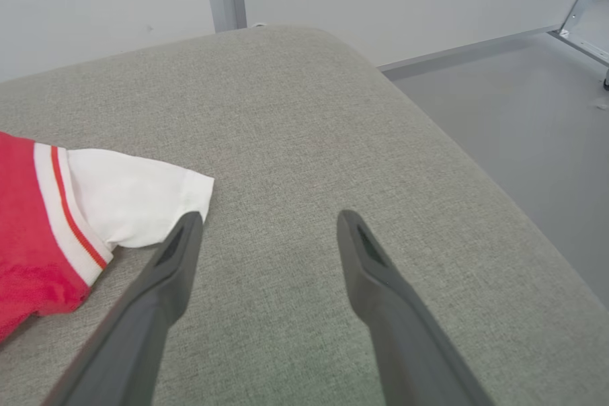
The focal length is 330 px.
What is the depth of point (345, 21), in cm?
68.5
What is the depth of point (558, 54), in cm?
99.2
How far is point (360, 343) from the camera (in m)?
0.160
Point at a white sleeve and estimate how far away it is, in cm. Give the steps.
Pixel: (136, 191)
Edges: (124, 246), (143, 158)
Size in the image = √((143 − 124)² + (246 − 158)²) = 90 px
True size ≈ 5.3 cm
Distance = focal length × true size ÷ size in the image = 330 × 5.3 ÷ 90 = 19.4 cm
